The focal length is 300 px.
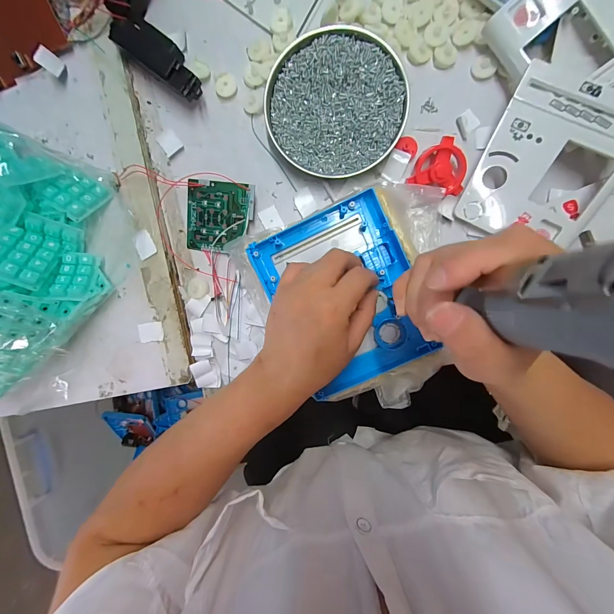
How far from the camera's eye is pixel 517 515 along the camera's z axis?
231mm

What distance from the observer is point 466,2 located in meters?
0.293

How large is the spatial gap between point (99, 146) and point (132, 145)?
3.6 centimetres

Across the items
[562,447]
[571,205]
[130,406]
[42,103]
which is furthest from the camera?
[130,406]

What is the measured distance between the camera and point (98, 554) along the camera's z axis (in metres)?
0.241

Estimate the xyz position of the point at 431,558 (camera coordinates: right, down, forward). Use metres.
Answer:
(0.083, 0.168, 0.202)

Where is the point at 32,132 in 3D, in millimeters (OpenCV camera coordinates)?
(-296, -188, 326)

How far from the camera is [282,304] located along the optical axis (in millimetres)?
252

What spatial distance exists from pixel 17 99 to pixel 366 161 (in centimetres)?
38.3

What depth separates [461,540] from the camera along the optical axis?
0.680 ft

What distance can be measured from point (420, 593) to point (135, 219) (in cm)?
40.0

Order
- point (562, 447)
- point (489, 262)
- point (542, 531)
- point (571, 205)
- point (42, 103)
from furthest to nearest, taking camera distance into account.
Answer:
point (42, 103) → point (571, 205) → point (562, 447) → point (542, 531) → point (489, 262)

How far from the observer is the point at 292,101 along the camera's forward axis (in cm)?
30.7

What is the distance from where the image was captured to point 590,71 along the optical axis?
0.869 ft

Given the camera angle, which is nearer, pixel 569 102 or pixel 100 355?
pixel 569 102

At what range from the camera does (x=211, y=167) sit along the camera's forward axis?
328 mm

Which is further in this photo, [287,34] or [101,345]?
[101,345]

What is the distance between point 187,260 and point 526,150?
0.355 m

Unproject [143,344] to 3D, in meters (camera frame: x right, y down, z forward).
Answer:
(-0.180, 0.042, 0.335)

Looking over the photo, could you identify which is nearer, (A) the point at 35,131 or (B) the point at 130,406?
(A) the point at 35,131

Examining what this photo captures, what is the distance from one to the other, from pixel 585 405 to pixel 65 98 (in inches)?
22.53

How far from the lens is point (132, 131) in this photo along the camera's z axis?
0.321m

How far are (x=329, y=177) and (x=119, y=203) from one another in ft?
0.740
